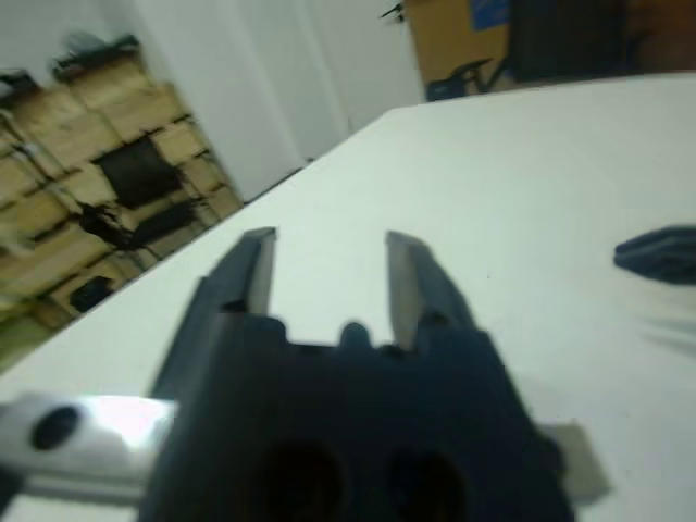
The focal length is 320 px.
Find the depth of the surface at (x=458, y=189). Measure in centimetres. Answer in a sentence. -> Along the camera's viewing axis, the surface at (x=458, y=189) is 44.8 cm out.
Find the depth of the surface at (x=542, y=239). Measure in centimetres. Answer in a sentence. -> Along the camera's viewing axis, the surface at (x=542, y=239) is 32.0 cm out.
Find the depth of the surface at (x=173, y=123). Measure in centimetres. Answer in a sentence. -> Along the camera's viewing axis, the surface at (x=173, y=123) is 220.7 cm out.
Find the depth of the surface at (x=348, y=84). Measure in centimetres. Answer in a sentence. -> Along the camera's viewing axis, the surface at (x=348, y=84) is 253.7 cm out.
